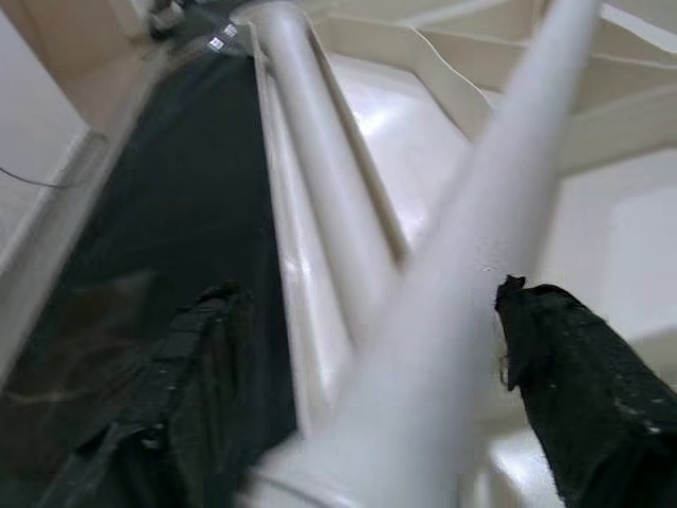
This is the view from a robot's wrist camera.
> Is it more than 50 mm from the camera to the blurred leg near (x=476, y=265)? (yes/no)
yes
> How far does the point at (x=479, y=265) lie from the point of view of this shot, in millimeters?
~126 mm
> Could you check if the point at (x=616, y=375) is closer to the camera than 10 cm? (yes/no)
yes
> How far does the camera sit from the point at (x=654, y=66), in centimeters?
~21.7 cm
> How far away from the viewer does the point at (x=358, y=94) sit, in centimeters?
~31.5 cm
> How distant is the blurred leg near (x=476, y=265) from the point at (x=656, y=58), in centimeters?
~21.3 cm
